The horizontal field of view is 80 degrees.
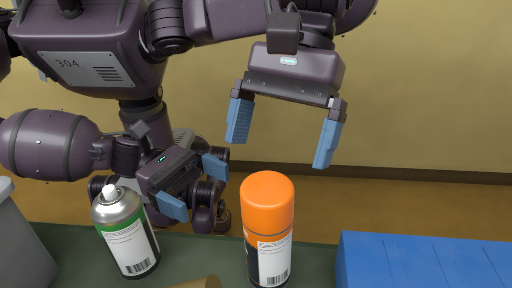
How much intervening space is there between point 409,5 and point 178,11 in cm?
112.2

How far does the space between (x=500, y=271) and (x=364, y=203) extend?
1456 mm

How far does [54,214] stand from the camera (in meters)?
1.78

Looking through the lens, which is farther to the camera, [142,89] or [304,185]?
[304,185]

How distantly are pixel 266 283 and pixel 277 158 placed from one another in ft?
5.00

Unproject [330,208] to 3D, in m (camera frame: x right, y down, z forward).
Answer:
(0.424, 0.367, 1.736)

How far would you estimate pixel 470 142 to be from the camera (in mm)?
1703

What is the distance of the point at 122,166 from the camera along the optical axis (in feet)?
1.79

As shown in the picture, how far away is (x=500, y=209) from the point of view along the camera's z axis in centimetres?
168.3

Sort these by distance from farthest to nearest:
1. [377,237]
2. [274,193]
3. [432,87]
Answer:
1. [432,87]
2. [377,237]
3. [274,193]

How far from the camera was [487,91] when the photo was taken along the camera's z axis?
1.53 meters

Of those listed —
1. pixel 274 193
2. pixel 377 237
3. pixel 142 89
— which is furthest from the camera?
pixel 142 89

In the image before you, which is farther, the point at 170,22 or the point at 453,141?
the point at 453,141

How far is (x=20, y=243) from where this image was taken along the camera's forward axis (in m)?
0.40

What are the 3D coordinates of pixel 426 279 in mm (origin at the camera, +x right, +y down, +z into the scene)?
(196, 156, 351)

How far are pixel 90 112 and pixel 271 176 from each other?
1.87 m

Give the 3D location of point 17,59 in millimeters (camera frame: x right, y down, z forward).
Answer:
(-1360, -482, 1741)

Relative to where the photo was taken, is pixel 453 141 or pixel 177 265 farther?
pixel 453 141

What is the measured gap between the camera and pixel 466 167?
1.80 metres

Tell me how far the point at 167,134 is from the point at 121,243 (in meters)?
0.73

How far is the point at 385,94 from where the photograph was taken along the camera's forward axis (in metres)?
1.60

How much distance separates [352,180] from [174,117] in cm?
116.7

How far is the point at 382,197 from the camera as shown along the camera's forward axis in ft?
5.87
